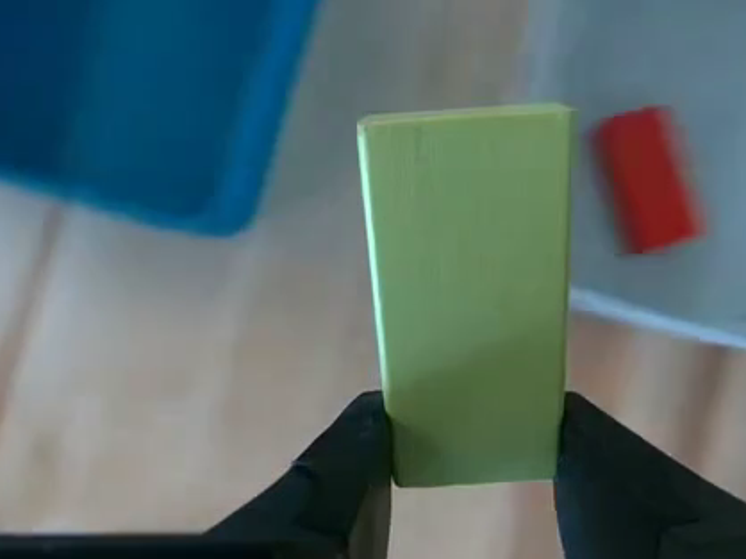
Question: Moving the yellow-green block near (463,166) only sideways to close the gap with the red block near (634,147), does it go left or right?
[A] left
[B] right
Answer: [B]

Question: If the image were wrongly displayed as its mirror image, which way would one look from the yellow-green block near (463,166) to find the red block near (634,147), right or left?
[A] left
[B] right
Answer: [A]

